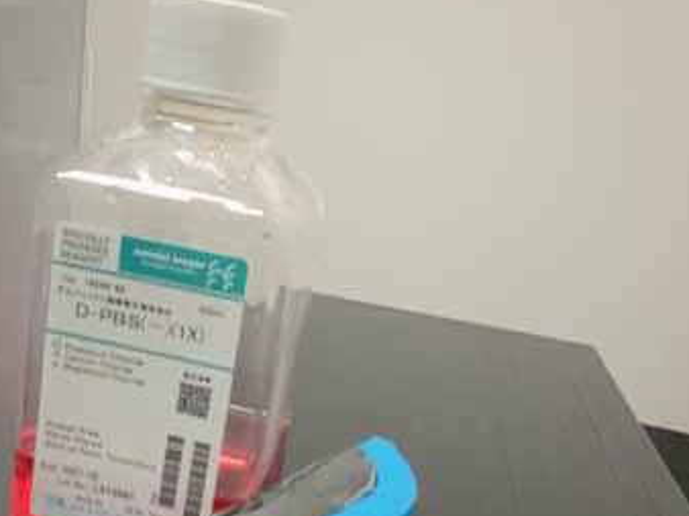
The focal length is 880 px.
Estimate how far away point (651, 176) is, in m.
0.991
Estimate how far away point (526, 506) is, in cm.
37.2
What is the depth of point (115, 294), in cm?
25.1
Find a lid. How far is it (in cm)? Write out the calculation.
Location: (208, 45)
Edges: (148, 36), (278, 60)
Span in pixels = sqrt((278 - 148)^2 + (60 - 36)^2) = 132 px
Real span: about 3.7 cm
Distance = focal length * real span / span in pixels = 880 * 3.7 / 132 = 24.7 cm
